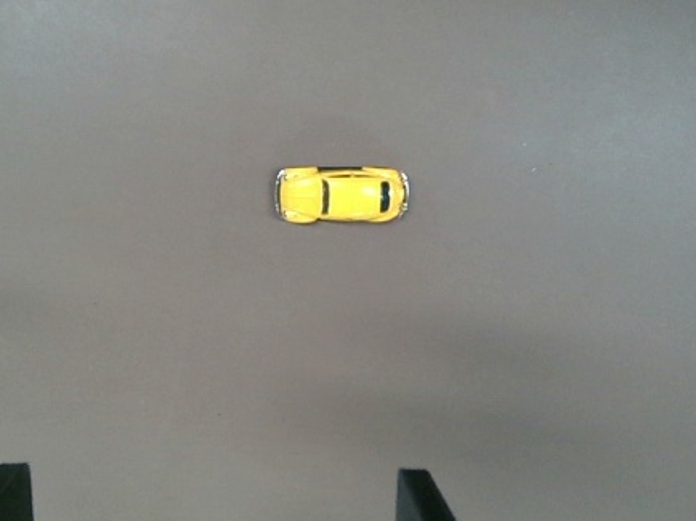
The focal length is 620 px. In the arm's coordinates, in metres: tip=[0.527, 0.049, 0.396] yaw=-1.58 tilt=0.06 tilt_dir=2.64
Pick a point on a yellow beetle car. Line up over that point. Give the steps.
Yellow beetle car: pixel (311, 193)
Where the gripper would land: (257, 245)
Gap right in the image ≈ 0.047 m
Gap up in the image ≈ 0.048 m
Image right, in the arm's axes = (cos(yaw), sin(yaw)) = (cos(-1.58), sin(-1.58)) = (-0.009, -1.000)
Image up, in the arm's axes = (-sin(yaw), cos(yaw)) = (1.000, -0.009)
Move = gap right * image right + gap up * image up = 0.047 * (-0.009, -1.000) + 0.048 * (1.000, -0.009) = (0.048, -0.047) m
New position = tip + move = (0.527, 0.049) + (0.048, -0.047) = (0.575, 0.002) m
Length of the move = sqrt(0.048^2 + (-0.047)^2) = 0.067 m
Lined up to begin with (within 0.02 m)? 0.067 >= 0.02, so no
